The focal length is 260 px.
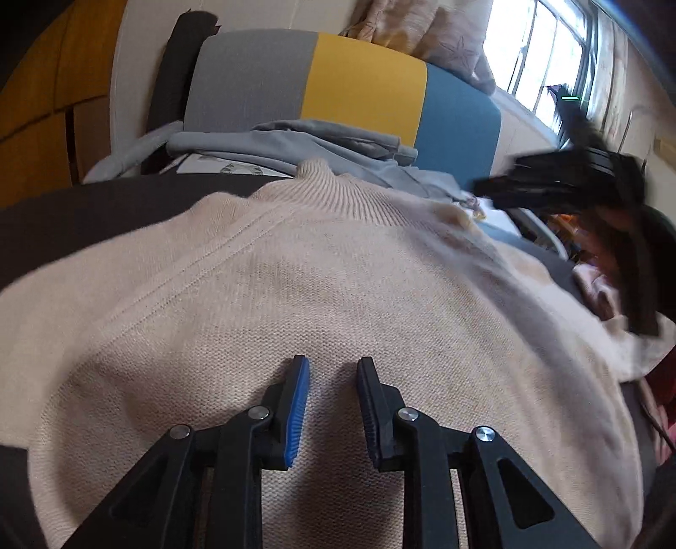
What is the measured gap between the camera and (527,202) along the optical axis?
0.588ft

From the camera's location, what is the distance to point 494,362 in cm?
14.0

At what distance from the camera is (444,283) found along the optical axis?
189mm

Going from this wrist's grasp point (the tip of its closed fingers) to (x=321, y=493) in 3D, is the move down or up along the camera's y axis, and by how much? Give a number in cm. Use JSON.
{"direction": "down", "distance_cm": 4.3}

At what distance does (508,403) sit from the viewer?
12.0cm

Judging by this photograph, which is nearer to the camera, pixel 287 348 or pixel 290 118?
pixel 287 348

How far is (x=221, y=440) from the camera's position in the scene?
0.064m

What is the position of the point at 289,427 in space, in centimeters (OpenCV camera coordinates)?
(-1.4, 4.3, 7.5)

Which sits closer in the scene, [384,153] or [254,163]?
[254,163]

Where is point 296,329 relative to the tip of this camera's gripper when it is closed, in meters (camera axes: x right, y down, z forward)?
(-0.018, -0.017, 0.001)

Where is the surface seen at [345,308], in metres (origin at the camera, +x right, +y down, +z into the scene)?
(0.007, 0.008, 0.149)

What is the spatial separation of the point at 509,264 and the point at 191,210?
331 millimetres

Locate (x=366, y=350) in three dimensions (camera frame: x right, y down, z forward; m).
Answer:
(0.018, 0.029, 0.132)

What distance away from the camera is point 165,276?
0.136 meters

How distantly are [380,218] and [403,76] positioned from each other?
29.47 inches

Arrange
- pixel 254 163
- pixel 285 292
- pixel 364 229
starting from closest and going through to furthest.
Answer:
pixel 285 292, pixel 364 229, pixel 254 163

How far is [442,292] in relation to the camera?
180mm

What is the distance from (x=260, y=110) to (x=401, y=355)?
792mm

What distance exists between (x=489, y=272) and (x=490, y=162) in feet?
2.963

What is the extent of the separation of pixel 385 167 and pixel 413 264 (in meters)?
0.572

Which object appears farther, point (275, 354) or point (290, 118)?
point (290, 118)

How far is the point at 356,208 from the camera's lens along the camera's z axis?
243mm

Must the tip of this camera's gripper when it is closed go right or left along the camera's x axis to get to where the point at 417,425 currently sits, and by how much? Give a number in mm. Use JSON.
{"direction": "right", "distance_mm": 27}

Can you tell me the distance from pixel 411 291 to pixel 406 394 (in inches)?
3.13

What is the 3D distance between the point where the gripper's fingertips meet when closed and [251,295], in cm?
5.8

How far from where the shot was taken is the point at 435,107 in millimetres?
663

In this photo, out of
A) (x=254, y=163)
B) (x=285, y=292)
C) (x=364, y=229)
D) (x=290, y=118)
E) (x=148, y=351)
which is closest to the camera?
(x=148, y=351)
